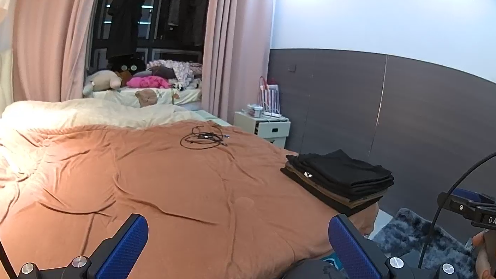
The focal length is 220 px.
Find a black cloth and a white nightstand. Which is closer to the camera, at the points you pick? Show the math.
Black cloth: pixel (125, 9), depth ≈ 153.2 cm
White nightstand: pixel (273, 130), depth ≈ 193.0 cm
Comparison: 153.2 < 193.0
Answer: black cloth
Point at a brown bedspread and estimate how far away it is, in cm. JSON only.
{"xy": [229, 223], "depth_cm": 52.4}
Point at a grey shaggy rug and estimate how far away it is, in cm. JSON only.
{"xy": [404, 233], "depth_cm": 95.3}
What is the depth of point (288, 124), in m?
1.973
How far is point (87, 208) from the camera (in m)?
0.491
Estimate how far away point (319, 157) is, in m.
0.814
